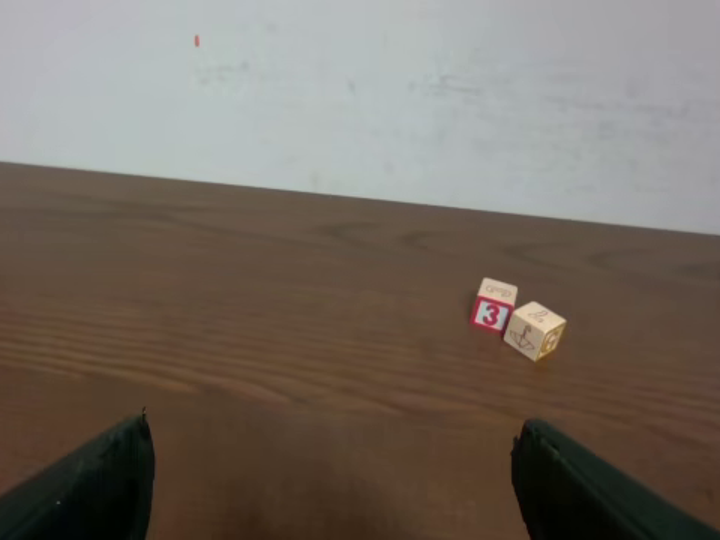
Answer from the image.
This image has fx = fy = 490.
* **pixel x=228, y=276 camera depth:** 17 inches.
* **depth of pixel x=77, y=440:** 11 inches.
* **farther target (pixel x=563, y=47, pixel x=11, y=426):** Pixel x=563, y=47.
